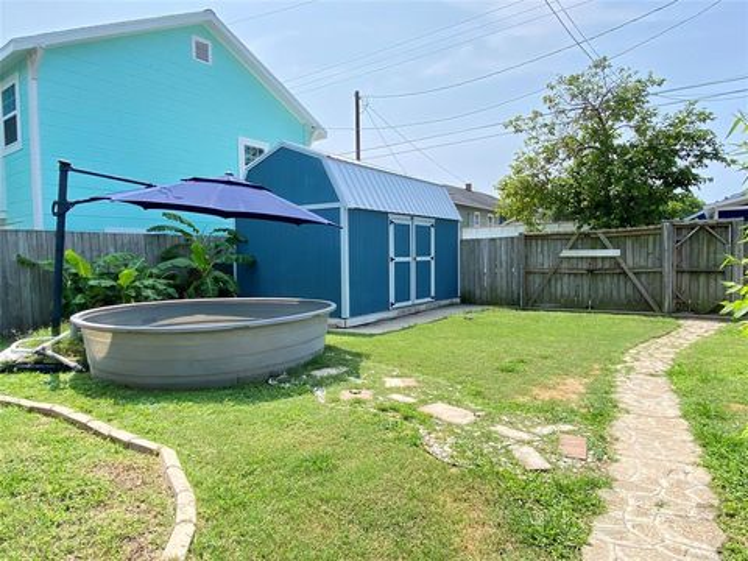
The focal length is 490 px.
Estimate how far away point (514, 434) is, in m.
3.603
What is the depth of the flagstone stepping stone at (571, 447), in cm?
343.7
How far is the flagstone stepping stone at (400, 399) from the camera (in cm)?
436.3
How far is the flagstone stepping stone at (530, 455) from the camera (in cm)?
322.1
